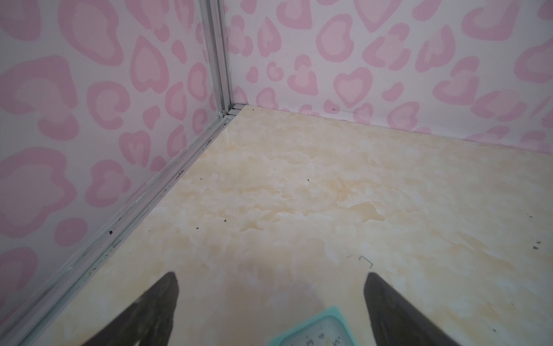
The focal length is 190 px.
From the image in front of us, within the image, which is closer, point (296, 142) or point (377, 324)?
point (377, 324)

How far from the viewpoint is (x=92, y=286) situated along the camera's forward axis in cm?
18.6

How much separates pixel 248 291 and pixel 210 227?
8.3 centimetres

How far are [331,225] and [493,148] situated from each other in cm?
35.7

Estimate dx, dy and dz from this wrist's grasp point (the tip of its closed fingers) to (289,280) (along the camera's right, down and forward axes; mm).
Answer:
(19, 49, 96)

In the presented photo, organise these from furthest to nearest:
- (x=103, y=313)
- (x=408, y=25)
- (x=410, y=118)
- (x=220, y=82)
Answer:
(x=220, y=82) > (x=410, y=118) > (x=408, y=25) > (x=103, y=313)

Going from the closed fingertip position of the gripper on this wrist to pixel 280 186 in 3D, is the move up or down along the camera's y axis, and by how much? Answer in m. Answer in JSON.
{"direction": "up", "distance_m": 0.032}

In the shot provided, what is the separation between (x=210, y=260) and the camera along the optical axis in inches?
8.01

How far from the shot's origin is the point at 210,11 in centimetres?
37.6

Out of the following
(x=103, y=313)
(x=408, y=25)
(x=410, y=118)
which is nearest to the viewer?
(x=103, y=313)

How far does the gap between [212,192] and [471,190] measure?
0.366 m

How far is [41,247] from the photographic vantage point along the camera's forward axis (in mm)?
220

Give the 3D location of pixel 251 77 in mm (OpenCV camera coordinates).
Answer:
(-43, -209, 460)

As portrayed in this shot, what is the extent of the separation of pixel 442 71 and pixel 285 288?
428mm

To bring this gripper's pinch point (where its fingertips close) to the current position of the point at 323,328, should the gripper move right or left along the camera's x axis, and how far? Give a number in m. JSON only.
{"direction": "right", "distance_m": 0.040}

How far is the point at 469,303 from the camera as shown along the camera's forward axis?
177mm

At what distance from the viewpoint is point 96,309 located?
0.565 ft

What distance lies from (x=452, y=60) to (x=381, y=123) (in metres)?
0.141

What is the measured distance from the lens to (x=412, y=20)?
317 mm

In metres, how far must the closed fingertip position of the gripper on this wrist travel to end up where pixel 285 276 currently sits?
0.110

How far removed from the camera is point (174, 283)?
9.1 centimetres

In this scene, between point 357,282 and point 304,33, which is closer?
point 357,282

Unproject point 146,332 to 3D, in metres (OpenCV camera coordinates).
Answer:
(-0.046, 0.056, 0.072)

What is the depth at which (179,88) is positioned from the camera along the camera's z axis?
14.58 inches

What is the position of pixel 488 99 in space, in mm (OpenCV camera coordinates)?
(391, -122, 345)

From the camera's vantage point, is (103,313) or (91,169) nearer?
(103,313)

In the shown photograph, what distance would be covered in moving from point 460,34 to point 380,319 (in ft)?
1.426
